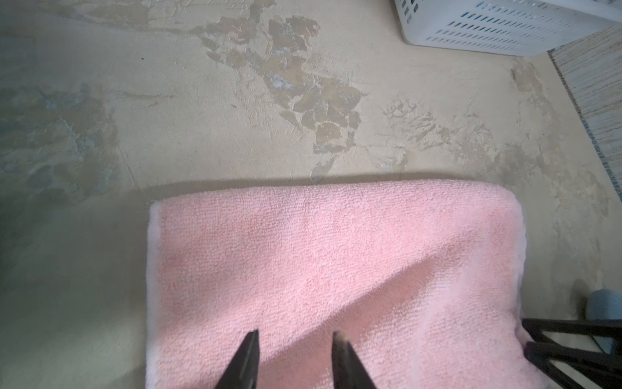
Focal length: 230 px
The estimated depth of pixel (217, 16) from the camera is 20cm.
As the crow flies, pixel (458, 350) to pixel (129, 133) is 31cm.
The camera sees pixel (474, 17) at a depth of 26cm.
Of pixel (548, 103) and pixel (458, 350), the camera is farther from pixel (548, 103).
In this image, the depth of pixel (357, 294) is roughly 19cm.
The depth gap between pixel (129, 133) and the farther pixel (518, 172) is 17cm.
